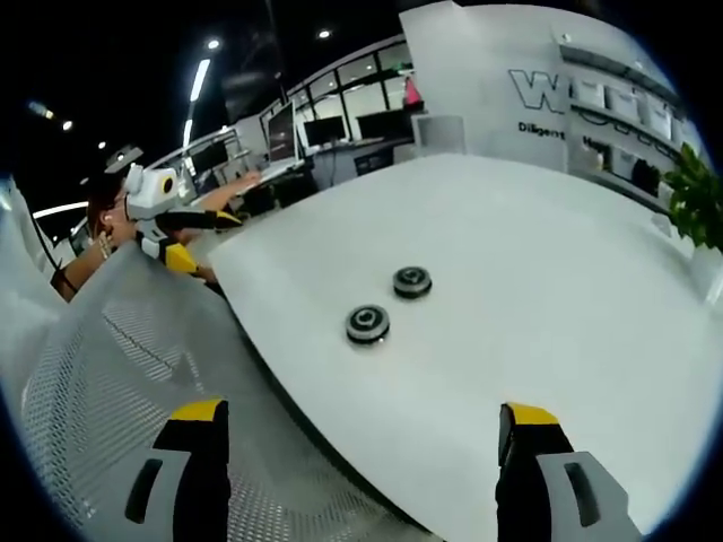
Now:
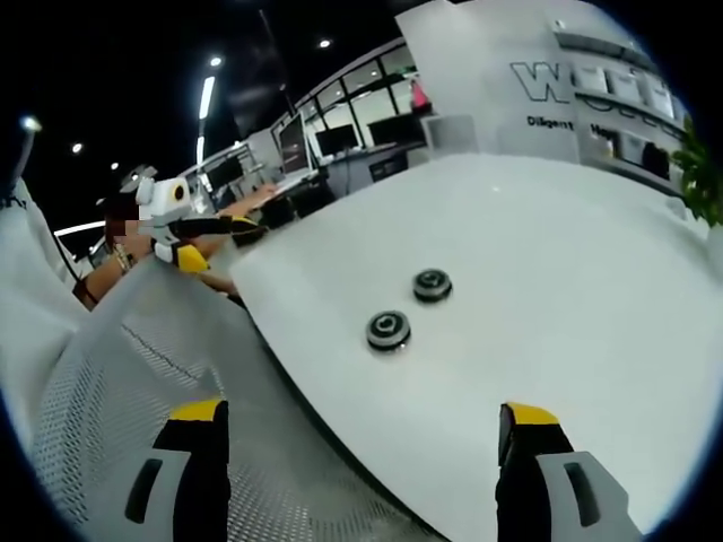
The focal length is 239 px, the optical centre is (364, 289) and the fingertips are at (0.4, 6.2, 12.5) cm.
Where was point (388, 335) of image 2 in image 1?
[367, 329]
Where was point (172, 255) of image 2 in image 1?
[159, 252]
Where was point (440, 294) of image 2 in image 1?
[420, 290]
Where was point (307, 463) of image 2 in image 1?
[284, 454]
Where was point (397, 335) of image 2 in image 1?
[376, 329]
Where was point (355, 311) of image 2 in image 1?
[333, 304]
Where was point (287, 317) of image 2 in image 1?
[266, 308]
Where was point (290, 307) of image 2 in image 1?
[269, 298]
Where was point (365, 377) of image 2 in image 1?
[344, 370]
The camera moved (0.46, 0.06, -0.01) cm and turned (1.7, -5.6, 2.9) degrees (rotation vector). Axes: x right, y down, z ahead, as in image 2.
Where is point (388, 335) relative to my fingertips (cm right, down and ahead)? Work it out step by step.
Match in image 1: (367, 329)
Lens distortion: small
Corrected for the turn = (367, 329) rotated by (-1.7, 5.6, -2.9) degrees = (393, 336)
Disparity in x = 393 − 388 = 5 px, too small to triangulate
Depth ≈ 21.0 cm
Right of the camera ≈ 2.1 cm
Down from the camera ≈ 4.2 cm
From the fingertips = (right, down, depth) − fingertips = (2.1, 4.2, 21.0) − (0.4, 6.2, 12.5) = (1.7, -2.0, 8.5) cm
Would the fingertips close on that exact spot? no
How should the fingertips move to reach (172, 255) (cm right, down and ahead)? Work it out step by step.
Match in image 1: (159, 252)
Lens distortion: too large to triangulate
Depth ≈ 21.5 cm
Right of the camera ≈ -22.9 cm
Down from the camera ≈ -4.0 cm
From the fingertips = (right, down, depth) − fingertips = (-22.9, -4.0, 21.5) − (0.4, 6.2, 12.5) = (-23.3, -10.2, 9.0) cm
Would the fingertips close on that exact spot? no
